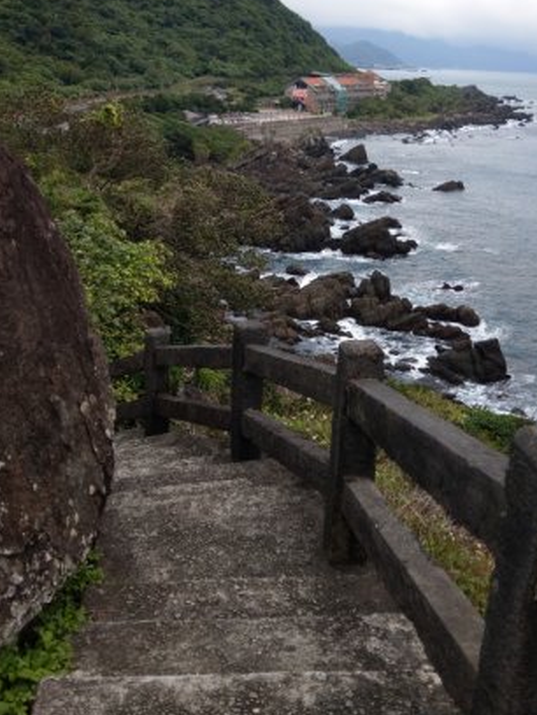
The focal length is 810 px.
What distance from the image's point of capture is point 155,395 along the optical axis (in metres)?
9.55

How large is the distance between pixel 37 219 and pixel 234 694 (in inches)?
108

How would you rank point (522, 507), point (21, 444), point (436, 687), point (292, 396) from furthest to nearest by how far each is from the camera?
point (292, 396) > point (21, 444) > point (436, 687) > point (522, 507)

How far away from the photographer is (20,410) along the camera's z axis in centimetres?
389

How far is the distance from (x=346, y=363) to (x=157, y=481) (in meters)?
3.07

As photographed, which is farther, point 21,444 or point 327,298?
point 327,298

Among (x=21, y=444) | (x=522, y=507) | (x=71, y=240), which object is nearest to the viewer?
(x=522, y=507)

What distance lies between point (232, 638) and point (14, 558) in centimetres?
107

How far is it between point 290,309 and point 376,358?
3083 centimetres

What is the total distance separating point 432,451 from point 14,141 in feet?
62.4

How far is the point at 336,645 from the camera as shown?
365 centimetres

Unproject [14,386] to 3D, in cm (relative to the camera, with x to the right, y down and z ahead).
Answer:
(-121, 14, 390)

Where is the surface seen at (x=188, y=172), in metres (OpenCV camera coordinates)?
(-2.76, -6.42, 28.08)

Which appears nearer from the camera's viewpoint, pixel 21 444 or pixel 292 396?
pixel 21 444

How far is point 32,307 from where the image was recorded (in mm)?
4205

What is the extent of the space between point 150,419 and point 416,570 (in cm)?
670

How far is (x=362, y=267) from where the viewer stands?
144ft

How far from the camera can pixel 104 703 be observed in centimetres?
313

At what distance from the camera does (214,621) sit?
400 cm

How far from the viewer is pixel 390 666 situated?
3.42m

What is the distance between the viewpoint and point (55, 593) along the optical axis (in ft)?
13.0

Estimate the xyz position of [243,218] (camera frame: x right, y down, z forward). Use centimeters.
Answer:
(-71, -394, 2281)

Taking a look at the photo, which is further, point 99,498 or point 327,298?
point 327,298
